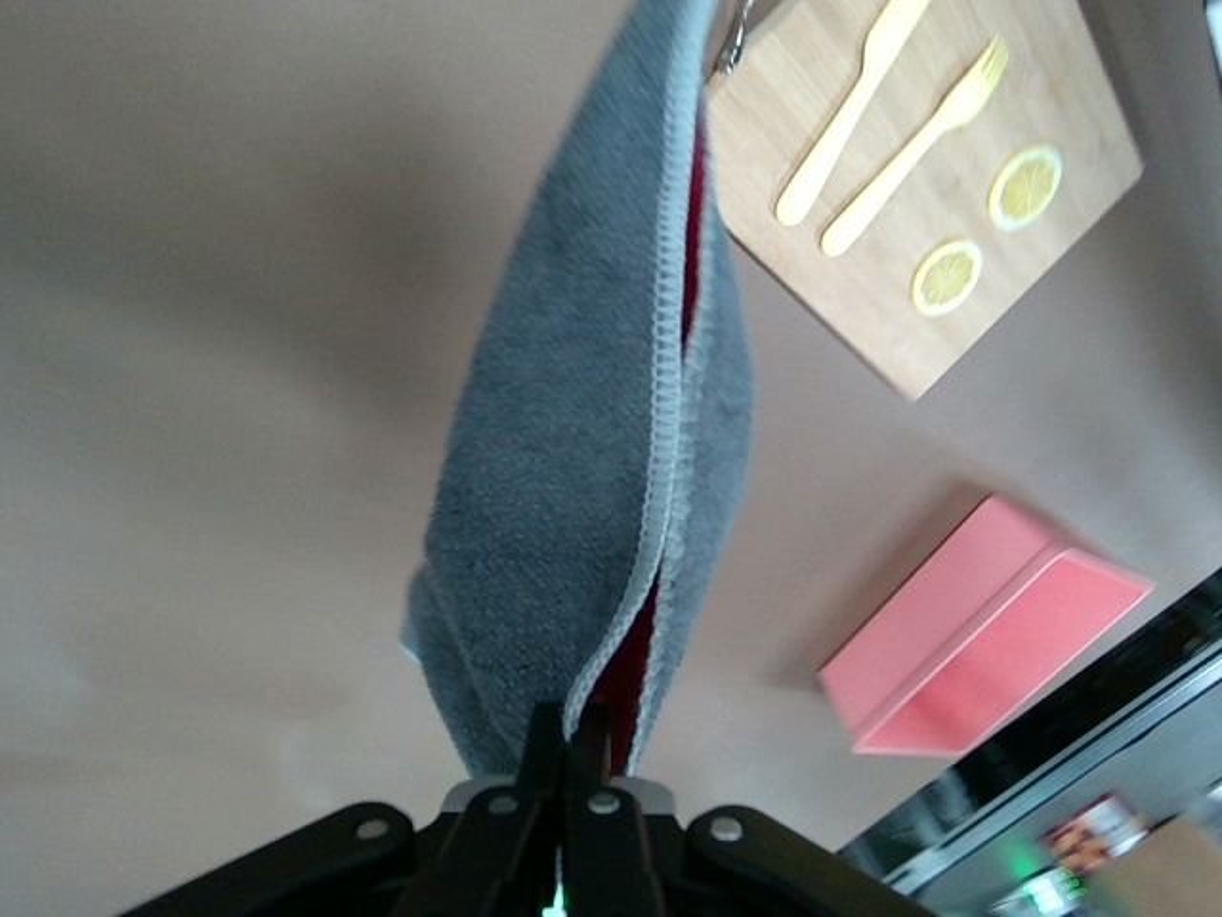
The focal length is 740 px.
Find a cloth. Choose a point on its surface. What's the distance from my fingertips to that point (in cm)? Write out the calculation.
Where the fingertips would meet: at (570, 746), depth ~ 16.4 cm
Cloth: at (592, 486), depth ~ 15.3 cm
Ahead = object depth - fingertip depth = 15.3 - 16.4 = -1.1 cm
Right of the fingertips ~ 0.5 cm
Down from the fingertips ~ -5.8 cm
Straight-line distance = sqrt(ahead**2 + right**2 + down**2) = sqrt((-1.1)**2 + 0.5**2 + (-5.8)**2) = 5.9 cm
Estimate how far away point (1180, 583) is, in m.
1.092
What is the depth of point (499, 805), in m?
0.117
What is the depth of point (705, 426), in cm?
15.6
